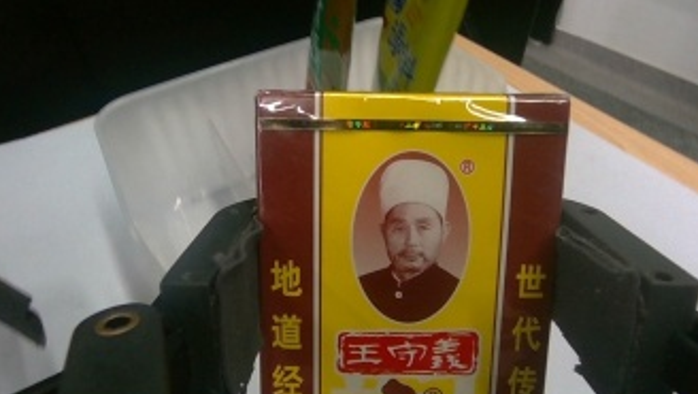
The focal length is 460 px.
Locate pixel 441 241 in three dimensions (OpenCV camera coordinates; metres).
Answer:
(0.018, 0.009, 0.089)

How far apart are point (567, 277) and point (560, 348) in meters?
0.200

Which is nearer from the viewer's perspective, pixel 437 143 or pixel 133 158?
pixel 437 143

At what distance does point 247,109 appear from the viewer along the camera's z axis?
1.123 feet

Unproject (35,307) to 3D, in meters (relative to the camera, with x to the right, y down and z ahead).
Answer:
(-0.203, 0.072, 0.301)

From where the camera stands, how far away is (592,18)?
161.1 centimetres

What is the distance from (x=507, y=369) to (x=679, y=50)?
5.694 feet

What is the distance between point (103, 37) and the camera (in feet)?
3.724

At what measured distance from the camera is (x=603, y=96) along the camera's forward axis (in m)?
1.528

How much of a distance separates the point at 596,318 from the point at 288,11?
55.48 inches

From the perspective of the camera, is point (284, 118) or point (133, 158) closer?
point (284, 118)

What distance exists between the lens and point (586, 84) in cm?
158.8

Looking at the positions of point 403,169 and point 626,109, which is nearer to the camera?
point 403,169

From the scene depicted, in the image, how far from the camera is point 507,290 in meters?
0.089

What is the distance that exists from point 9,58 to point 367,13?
969 millimetres

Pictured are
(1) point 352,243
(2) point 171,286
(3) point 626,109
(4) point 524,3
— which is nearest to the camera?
(2) point 171,286

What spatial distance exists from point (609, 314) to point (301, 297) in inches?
2.15

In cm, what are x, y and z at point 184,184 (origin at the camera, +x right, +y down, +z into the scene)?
(-12.3, -0.9, 34.8)

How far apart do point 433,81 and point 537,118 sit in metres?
0.153

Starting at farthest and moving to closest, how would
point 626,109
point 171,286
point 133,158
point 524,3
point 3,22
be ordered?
point 626,109
point 524,3
point 3,22
point 133,158
point 171,286

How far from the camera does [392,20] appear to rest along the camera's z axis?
11.29 inches

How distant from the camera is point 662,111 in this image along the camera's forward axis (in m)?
1.450

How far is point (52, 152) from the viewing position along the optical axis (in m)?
0.419
